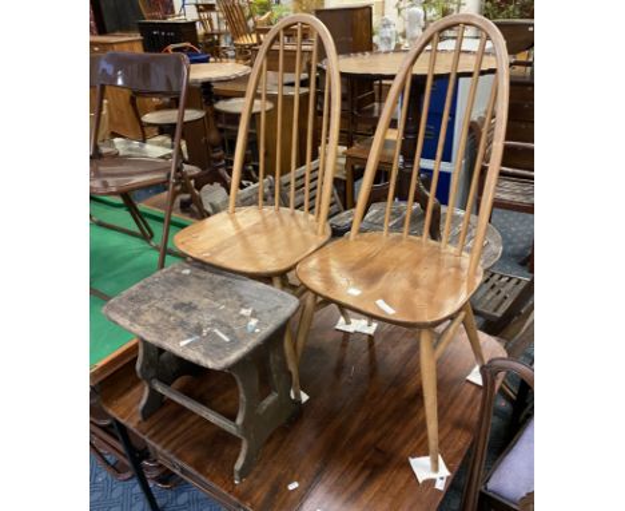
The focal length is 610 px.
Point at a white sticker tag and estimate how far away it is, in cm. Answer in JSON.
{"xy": [426, 468], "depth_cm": 127.3}
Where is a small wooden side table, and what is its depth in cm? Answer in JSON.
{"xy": [213, 340], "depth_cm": 115.8}
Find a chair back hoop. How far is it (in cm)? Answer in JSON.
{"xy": [492, 113], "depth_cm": 132.8}
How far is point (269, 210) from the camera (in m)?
1.673
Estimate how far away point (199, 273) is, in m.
1.388
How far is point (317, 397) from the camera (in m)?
1.468
